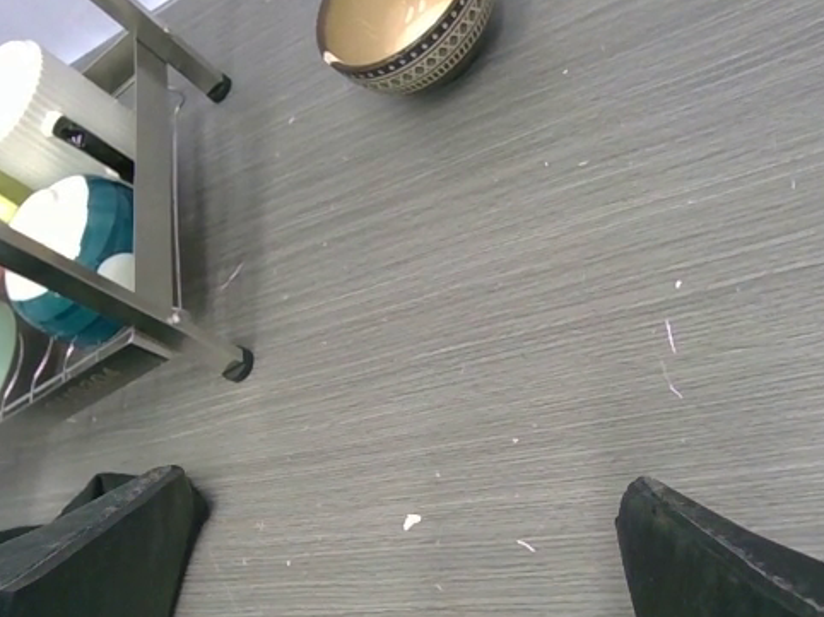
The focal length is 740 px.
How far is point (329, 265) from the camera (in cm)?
46.3
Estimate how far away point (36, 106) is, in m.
0.47
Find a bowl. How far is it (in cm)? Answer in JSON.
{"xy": [400, 31], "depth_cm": 41.2}
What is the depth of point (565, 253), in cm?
37.1
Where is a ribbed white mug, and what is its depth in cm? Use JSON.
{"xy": [28, 91], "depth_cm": 46.2}
